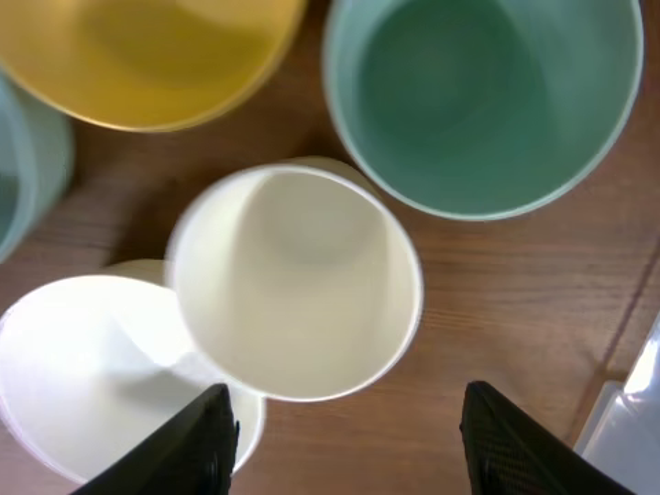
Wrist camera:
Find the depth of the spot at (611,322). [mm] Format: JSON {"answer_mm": 220}
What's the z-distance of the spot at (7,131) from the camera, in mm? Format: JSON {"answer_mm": 209}
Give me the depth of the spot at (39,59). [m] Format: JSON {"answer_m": 0.17}
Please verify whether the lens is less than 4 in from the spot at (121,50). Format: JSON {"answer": false}
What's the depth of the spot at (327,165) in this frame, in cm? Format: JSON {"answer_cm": 19}
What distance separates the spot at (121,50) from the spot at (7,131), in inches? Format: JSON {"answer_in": 3}
